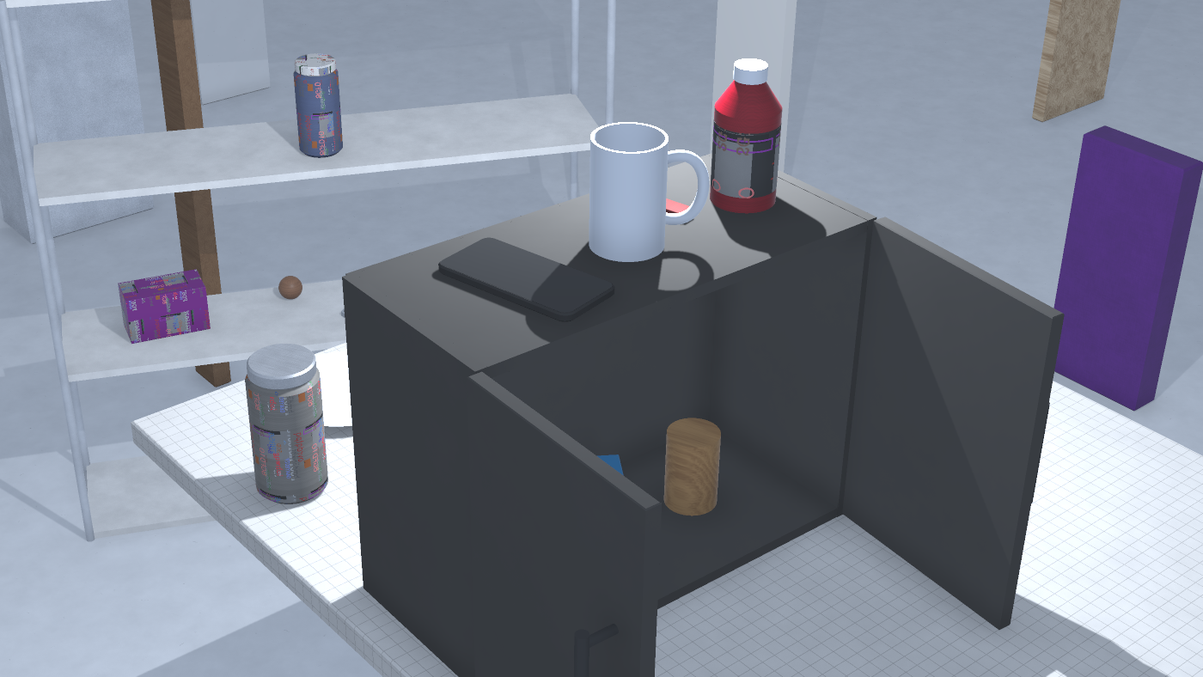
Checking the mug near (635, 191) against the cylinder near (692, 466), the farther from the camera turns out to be the cylinder.
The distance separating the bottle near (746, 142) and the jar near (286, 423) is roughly 52 cm.
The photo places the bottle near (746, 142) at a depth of 150 cm.
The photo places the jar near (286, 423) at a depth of 164 cm.
